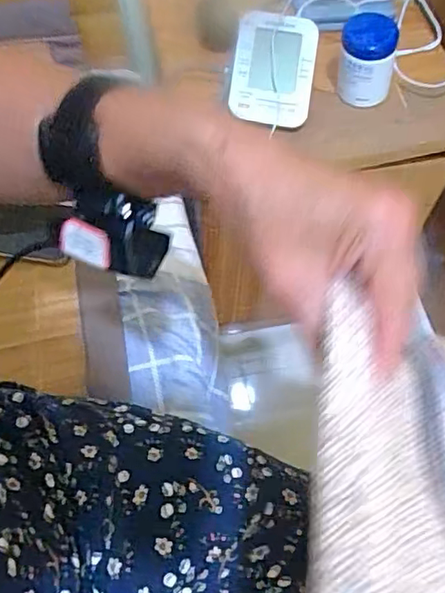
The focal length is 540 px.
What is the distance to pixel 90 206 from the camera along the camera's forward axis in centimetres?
30.6

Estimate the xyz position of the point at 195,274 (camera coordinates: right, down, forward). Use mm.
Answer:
(-30, -25, 632)

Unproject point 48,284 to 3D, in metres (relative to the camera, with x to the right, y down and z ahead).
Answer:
(-0.192, -0.013, 0.623)

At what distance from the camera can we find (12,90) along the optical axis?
0.974ft

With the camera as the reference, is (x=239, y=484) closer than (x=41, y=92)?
No

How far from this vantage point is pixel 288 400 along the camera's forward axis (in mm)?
1063

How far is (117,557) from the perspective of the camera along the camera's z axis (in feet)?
1.261

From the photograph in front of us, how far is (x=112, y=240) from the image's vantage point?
0.988 ft

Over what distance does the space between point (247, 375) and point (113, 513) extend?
704 millimetres

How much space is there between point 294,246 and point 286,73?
22.06 inches

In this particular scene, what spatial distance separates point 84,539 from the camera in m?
0.384

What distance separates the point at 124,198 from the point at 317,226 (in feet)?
0.395

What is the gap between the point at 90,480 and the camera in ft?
1.321

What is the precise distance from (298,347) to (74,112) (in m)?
0.840

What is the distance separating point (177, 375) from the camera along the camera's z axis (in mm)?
556

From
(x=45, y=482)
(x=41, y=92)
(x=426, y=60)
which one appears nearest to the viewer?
(x=41, y=92)

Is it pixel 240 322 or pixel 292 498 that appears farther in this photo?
pixel 240 322

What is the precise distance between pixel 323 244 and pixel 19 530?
24.4 cm

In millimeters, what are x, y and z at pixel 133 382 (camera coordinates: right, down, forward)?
(-90, 89, 564)

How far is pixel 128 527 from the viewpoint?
1.293ft

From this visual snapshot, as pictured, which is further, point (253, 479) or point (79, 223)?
point (253, 479)

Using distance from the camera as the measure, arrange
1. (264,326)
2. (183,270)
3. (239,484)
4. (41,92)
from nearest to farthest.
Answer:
(41,92), (239,484), (183,270), (264,326)
